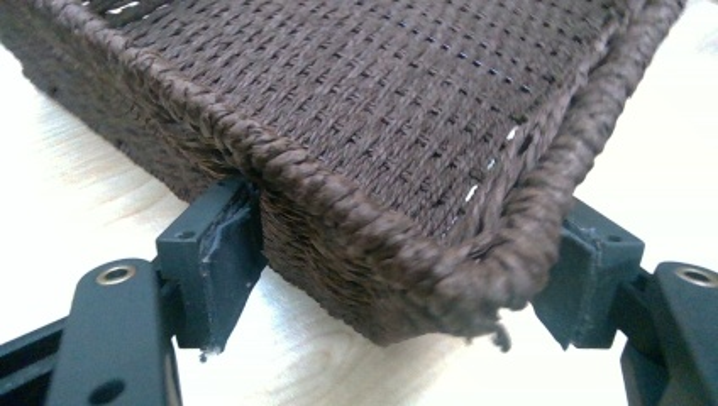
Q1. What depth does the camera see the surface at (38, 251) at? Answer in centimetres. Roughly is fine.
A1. Estimated at 18 cm.

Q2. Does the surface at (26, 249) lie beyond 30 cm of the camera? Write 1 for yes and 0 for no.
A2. 0

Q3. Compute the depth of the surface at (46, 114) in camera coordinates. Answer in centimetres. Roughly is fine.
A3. The camera is 21 cm from the surface at (46, 114).

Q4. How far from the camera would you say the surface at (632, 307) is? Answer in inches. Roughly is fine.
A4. Depth: 3 in.

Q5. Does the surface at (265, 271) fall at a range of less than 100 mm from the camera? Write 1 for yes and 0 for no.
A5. 0

